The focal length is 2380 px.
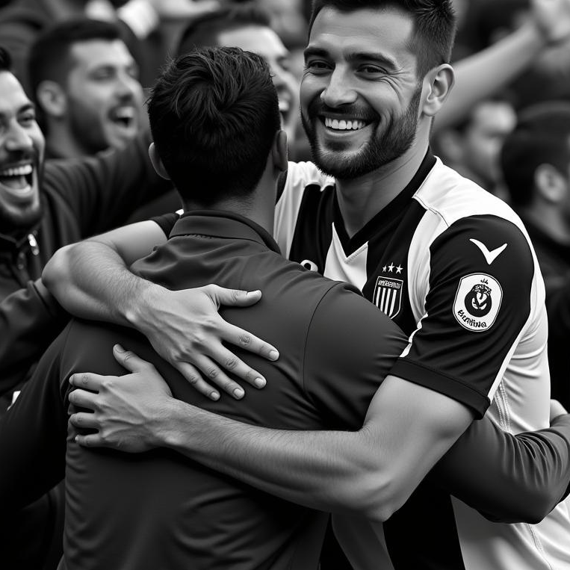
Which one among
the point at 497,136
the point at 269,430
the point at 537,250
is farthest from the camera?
the point at 497,136

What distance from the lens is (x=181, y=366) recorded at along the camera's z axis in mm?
4663

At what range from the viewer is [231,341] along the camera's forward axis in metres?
4.59

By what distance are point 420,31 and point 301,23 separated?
37.6ft

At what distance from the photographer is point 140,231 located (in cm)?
587

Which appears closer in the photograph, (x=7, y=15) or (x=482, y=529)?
(x=482, y=529)

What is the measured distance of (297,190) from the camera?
6076mm

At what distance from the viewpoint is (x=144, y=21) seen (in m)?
10.6

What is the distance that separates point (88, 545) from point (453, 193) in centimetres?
121

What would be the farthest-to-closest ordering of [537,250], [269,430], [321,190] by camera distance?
[537,250] > [321,190] > [269,430]

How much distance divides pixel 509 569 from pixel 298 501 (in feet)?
2.79

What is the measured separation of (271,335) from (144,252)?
1.31 metres

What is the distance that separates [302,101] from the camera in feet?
18.0

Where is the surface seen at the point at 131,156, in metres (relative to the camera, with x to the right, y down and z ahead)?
(-0.50, -0.42, 7.71)

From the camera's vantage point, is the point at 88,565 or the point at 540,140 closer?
the point at 88,565

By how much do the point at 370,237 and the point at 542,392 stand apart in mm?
545

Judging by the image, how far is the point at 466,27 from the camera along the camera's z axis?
19.2 metres

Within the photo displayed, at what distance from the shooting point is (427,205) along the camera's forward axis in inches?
210

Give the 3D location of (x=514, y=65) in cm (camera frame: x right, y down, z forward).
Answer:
(90, -86, 931)

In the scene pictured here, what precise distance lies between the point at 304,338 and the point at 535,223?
5.40 meters

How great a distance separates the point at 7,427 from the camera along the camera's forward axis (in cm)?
519

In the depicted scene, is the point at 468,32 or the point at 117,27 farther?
the point at 468,32

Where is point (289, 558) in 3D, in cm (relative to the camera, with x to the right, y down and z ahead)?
(1, 55, 479)
